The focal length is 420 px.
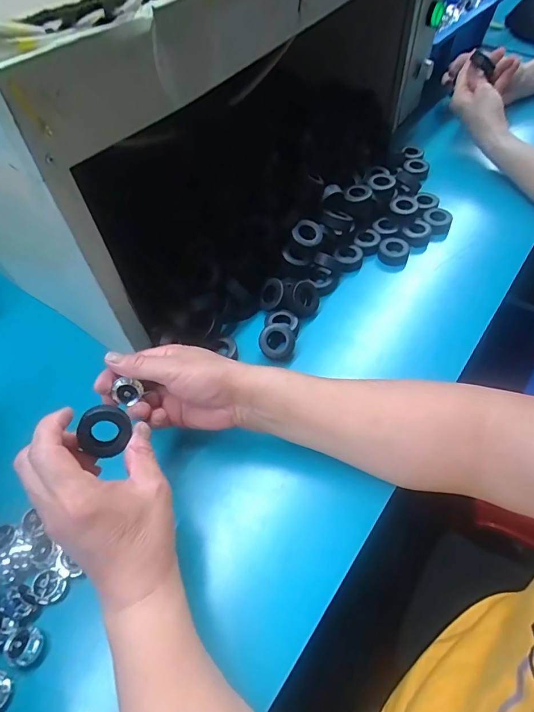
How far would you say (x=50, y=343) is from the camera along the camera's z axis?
0.498 metres

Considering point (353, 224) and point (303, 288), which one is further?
point (353, 224)

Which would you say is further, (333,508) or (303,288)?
(303,288)

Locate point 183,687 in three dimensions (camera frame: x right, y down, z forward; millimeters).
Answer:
(-48, 190, 229)

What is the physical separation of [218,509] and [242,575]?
0.055 meters

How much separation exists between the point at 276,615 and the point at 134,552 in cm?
13.0

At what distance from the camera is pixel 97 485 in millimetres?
257

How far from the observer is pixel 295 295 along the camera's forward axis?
1.535ft

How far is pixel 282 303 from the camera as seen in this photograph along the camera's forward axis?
1.558ft

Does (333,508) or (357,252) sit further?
(357,252)

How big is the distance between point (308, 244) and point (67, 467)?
0.356 m

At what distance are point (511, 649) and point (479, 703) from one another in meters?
0.042

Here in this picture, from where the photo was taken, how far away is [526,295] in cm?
70.7

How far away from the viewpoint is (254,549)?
0.339 m

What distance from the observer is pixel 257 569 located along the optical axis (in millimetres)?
330

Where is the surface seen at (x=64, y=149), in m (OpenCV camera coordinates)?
(-0.134, -0.135, 0.286)

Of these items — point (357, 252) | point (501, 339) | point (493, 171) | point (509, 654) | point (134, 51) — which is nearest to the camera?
point (509, 654)

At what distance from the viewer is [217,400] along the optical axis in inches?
13.23

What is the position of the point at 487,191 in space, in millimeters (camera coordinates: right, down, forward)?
(325, -240, 634)

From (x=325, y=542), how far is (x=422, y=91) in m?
0.826

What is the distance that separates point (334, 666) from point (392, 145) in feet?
2.599

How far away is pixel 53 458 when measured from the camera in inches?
9.95

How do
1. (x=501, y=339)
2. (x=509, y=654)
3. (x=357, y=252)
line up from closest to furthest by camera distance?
(x=509, y=654), (x=357, y=252), (x=501, y=339)
